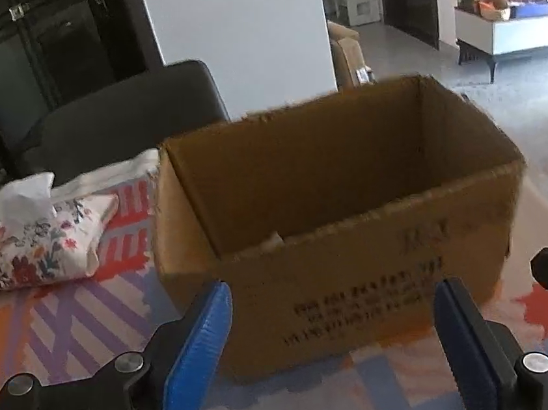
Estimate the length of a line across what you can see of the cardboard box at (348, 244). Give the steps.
Physical size ≈ 19.9 cm
Opposite edges: (306, 103), (377, 339)
Size in the image = √((377 − 306)² + (339 − 103)²) = 246 px
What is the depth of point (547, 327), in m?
0.28
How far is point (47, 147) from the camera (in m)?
0.61
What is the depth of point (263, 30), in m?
1.32
